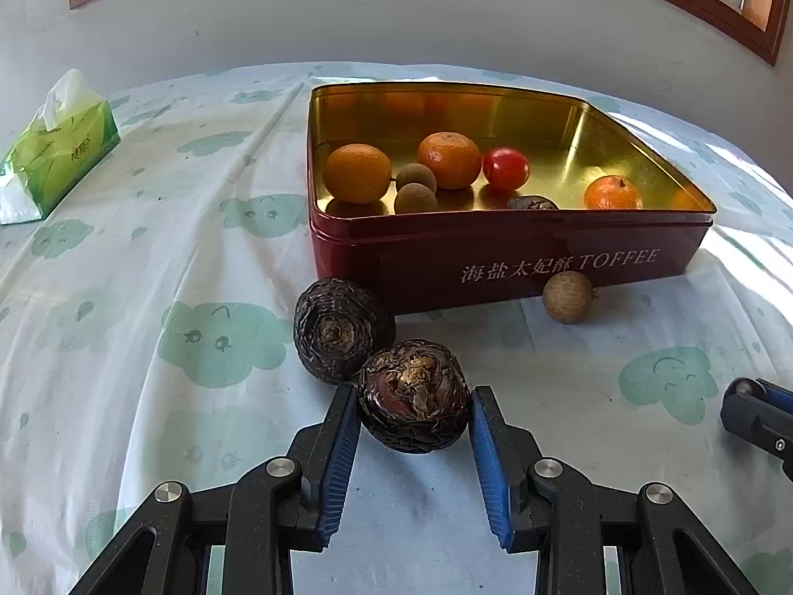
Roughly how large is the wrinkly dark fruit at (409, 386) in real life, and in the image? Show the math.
Actual size ≈ 3.5 cm
Edges: (399, 342), (425, 452)
Apparent size = sqrt((425 - 399)^2 + (452 - 342)^2) = 113 px
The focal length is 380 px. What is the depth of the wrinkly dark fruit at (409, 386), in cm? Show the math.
Depth = focal length * actual size / apparent size = 380 * 3.5 / 113 = 11.8 cm
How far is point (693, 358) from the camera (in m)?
0.161
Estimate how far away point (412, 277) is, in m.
0.151
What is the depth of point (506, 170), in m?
0.227
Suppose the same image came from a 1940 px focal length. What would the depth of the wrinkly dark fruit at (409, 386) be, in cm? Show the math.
Depth = focal length * actual size / apparent size = 1940 * 3.5 / 113 = 60.1 cm
